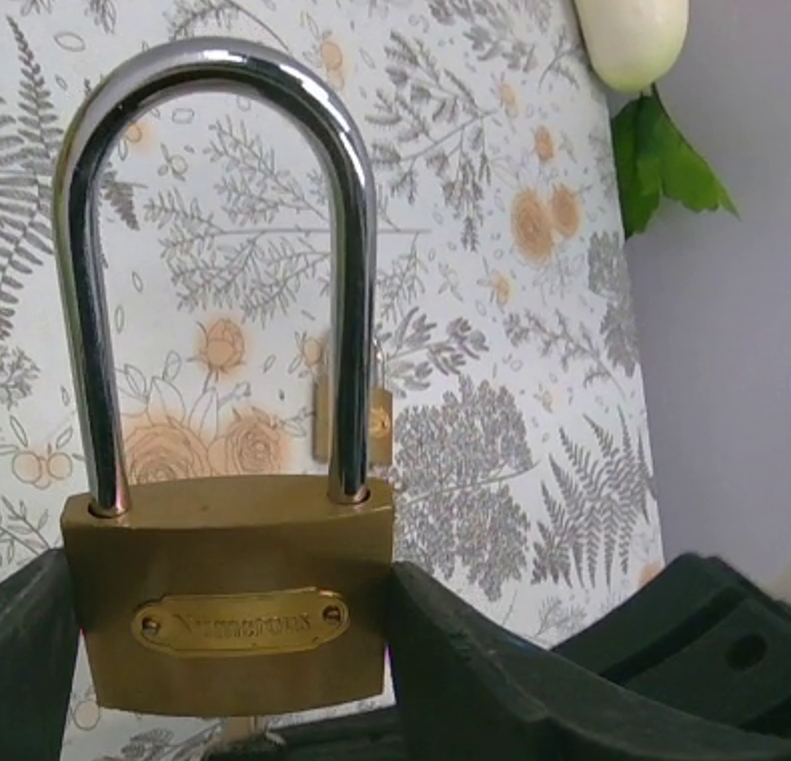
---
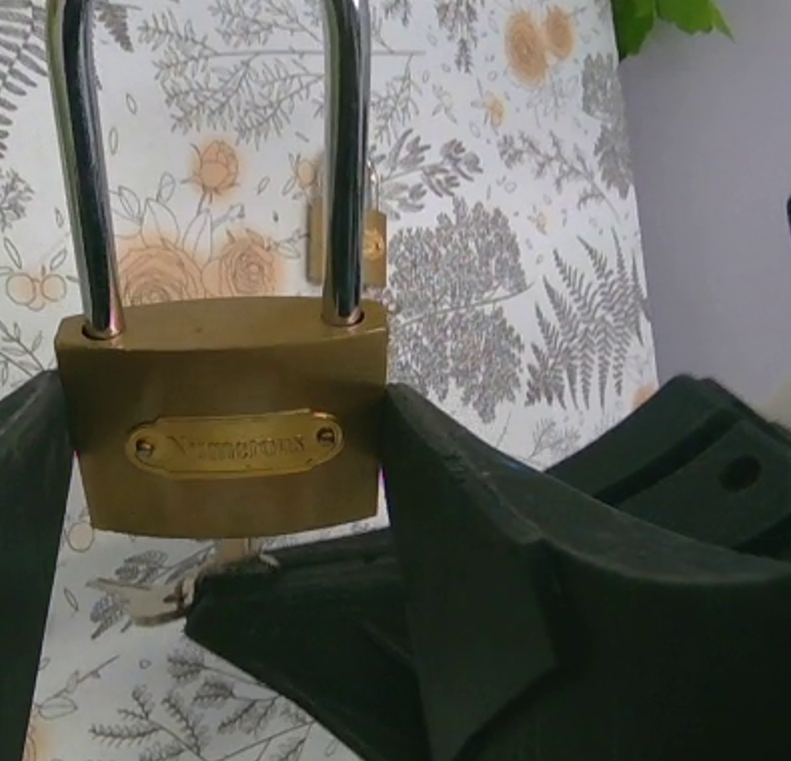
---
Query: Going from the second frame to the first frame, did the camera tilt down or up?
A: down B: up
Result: B
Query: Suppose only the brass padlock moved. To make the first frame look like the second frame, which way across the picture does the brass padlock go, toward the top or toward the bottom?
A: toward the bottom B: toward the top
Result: B
